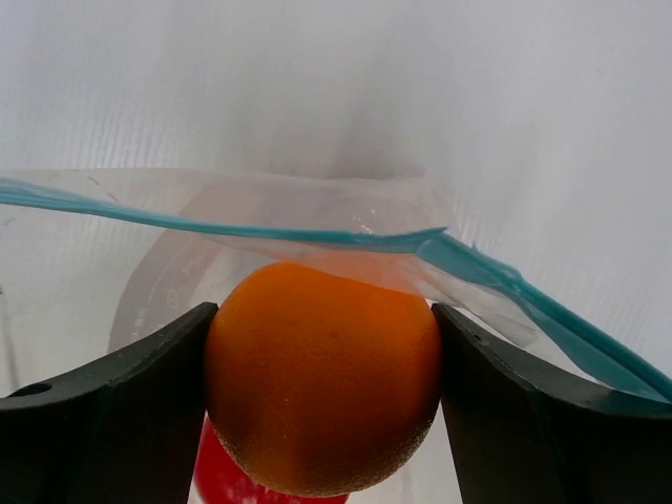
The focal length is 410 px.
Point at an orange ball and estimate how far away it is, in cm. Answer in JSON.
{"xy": [323, 391], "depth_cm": 10.0}
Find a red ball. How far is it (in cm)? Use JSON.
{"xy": [226, 475], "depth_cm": 18.0}
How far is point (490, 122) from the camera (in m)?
0.211
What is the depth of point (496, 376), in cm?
9.0
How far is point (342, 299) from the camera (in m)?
0.110
